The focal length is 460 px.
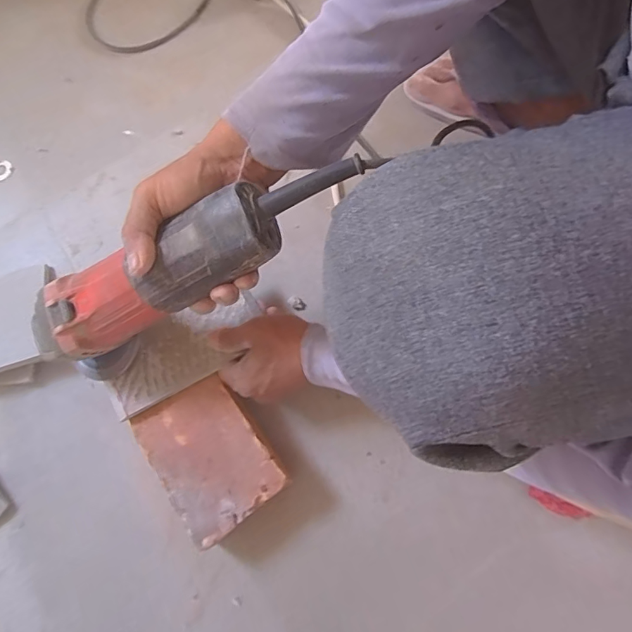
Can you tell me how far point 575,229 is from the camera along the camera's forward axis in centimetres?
13.8

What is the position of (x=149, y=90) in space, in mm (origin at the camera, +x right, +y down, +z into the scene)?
(-227, -308, 596)

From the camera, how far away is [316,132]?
32.5cm

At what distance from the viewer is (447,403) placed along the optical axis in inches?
6.10

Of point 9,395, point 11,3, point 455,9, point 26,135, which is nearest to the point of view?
point 455,9

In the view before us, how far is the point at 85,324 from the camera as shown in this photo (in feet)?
1.111

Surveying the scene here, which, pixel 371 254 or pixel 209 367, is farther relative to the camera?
pixel 209 367

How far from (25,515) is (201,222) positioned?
368 millimetres

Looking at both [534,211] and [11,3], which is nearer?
[534,211]

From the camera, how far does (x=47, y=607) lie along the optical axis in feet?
1.431

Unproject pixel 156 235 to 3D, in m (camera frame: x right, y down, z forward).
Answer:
(-0.111, -0.056, 0.312)

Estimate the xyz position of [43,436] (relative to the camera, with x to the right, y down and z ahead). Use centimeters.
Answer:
(-28.3, 12.4, 47.6)

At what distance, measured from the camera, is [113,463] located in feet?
1.555

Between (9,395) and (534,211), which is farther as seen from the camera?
(9,395)

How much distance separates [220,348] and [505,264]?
33.9 cm

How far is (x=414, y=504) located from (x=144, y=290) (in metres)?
0.316

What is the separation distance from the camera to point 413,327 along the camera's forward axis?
150mm

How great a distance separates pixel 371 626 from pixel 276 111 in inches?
17.24

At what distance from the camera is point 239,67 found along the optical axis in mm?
610

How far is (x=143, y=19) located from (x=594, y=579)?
33.45 inches

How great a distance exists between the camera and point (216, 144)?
1.034ft

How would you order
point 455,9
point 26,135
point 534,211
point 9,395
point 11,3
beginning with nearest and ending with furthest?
1. point 534,211
2. point 455,9
3. point 9,395
4. point 26,135
5. point 11,3

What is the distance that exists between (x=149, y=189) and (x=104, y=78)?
0.426 m
